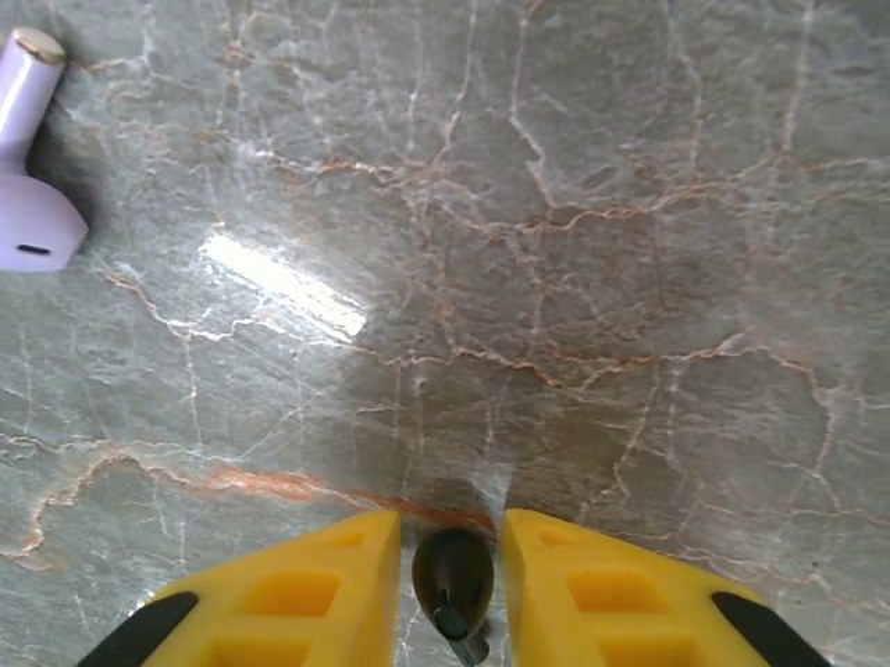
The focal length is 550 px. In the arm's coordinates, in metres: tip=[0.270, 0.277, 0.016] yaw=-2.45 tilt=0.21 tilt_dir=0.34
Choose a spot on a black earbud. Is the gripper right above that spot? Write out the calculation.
Black earbud: at (452, 573)
Going straight down, the gripper lands at: (452, 533)
Offset right in the picture ≈ 0.001 m
Offset up in the picture ≈ -0.001 m
Picture right, in the arm's axes = (cos(yaw), sin(yaw)) = (cos(-2.45), sin(-2.45)) = (-0.770, -0.638)
Picture up, in the arm's axes = (-sin(yaw), cos(yaw)) = (0.638, -0.770)
Move = offset right × picture right + offset up × picture up = 0.001 × (-0.770, -0.638) + (-0.001) × (0.638, -0.770) = (-0.001, 0.000) m
Target = tip + move = (0.270, 0.277) + (-0.001, 0.000) = (0.269, 0.277) m
Length of the move = √((-0.001)² + 0.000²) = 0.001 m
Lined up (within 0.02 m)? 0.001 < 0.02, so yes
